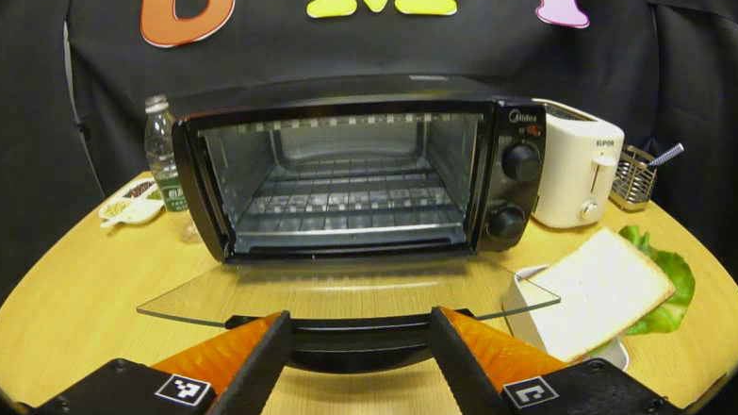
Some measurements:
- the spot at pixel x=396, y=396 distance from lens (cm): 18.9
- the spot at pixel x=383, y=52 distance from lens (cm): 58.2
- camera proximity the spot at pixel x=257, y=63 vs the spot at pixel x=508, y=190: spot at pixel x=508, y=190
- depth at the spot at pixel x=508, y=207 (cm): 26.8
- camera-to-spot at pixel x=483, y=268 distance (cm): 30.8
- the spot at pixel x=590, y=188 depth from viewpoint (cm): 30.8
